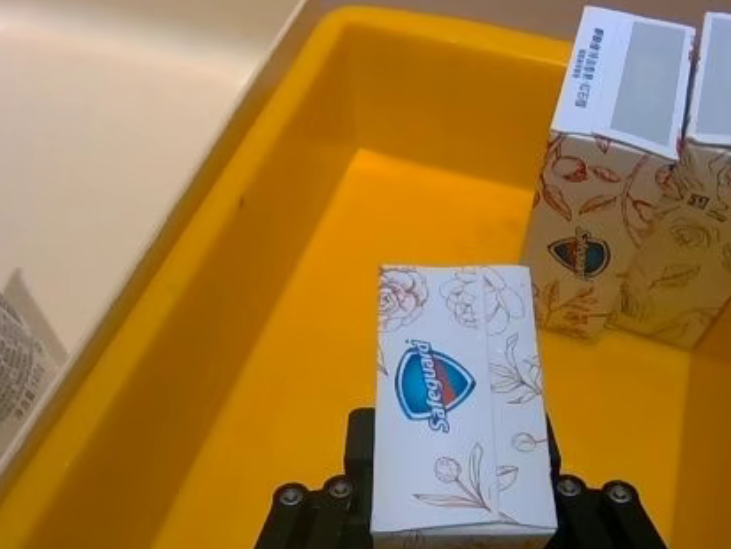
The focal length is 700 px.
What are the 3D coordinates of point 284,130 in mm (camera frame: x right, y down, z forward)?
(-27, -49, 241)

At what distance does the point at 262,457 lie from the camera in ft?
0.79

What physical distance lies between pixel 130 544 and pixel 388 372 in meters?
0.11

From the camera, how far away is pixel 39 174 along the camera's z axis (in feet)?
1.08

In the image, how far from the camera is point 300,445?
0.24 meters

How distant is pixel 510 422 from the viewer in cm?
14.2

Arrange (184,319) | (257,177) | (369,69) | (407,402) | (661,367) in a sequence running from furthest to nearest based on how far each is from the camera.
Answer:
(369,69) → (661,367) → (257,177) → (184,319) → (407,402)

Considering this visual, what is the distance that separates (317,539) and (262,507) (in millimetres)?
101

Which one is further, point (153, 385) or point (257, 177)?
point (257, 177)

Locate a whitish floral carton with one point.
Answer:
[457,392]

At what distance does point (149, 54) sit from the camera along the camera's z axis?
1.225 ft

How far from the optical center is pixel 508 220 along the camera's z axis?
29.7 centimetres

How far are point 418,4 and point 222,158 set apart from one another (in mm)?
151

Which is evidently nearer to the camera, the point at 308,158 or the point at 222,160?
the point at 222,160

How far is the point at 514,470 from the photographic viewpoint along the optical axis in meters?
0.14

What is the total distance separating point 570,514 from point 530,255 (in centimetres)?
11.0

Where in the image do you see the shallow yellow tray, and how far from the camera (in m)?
(195, 404), 0.227 m

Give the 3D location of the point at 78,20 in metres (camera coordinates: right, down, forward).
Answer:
(-0.153, -0.135, 0.383)

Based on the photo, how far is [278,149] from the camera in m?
0.24
